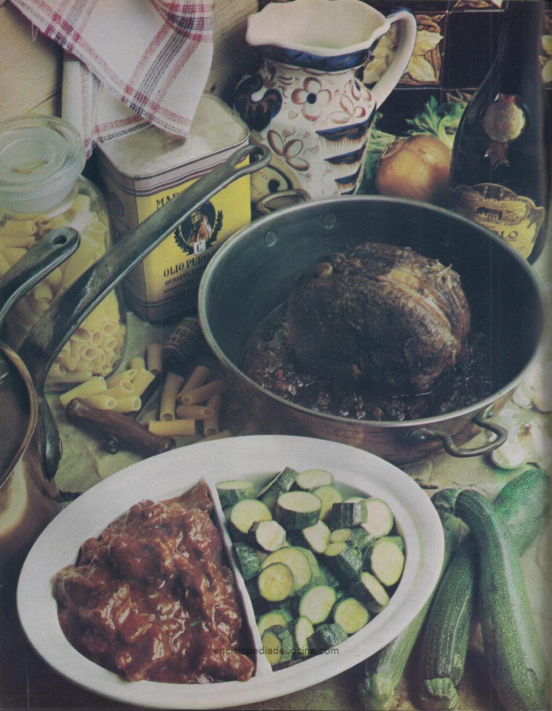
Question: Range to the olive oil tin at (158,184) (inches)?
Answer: 35.2

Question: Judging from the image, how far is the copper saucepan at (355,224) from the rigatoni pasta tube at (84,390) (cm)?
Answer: 29.1

